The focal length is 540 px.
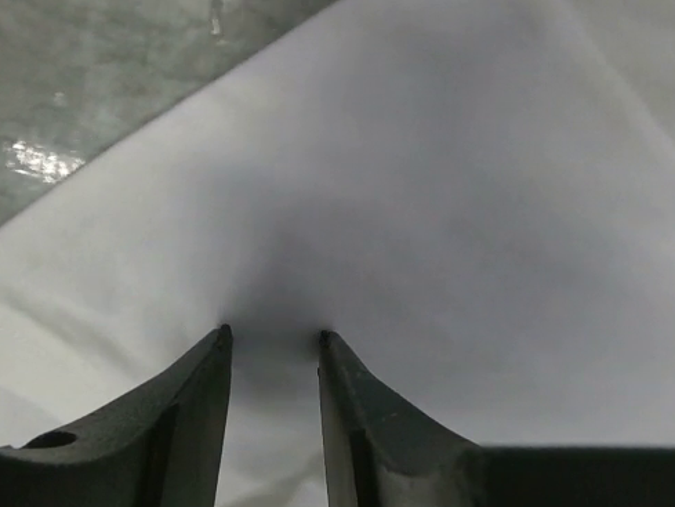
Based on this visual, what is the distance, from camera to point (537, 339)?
154mm

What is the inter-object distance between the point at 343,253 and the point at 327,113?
0.116ft

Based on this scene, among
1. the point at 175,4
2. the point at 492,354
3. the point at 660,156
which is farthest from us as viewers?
the point at 492,354

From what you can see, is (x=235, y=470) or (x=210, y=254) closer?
(x=210, y=254)

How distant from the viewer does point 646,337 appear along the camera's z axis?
0.155 metres

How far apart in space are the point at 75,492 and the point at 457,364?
0.124 metres

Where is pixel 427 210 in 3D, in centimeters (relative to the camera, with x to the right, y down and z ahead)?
(2.2, -1.0, 13.7)

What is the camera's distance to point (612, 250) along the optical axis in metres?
0.144

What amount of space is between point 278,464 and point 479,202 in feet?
0.332

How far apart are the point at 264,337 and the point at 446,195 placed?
0.062 metres

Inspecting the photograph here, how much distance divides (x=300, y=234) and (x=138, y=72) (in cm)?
5.3

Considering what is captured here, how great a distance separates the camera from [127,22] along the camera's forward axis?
115 millimetres

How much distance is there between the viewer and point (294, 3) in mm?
116

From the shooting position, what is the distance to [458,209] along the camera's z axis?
0.137 metres

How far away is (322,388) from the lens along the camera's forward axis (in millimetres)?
139

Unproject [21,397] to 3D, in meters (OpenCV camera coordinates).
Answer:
(-0.095, 0.043, 0.153)

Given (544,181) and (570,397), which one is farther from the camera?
(570,397)

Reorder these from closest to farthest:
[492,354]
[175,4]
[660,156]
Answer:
[175,4] → [660,156] → [492,354]

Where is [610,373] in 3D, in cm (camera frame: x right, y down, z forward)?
(7.8, 3.5, 16.0)

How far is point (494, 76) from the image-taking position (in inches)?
4.91

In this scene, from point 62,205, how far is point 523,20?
0.115 m

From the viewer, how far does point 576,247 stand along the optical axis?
0.469 ft

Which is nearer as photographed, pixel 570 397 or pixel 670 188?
pixel 670 188
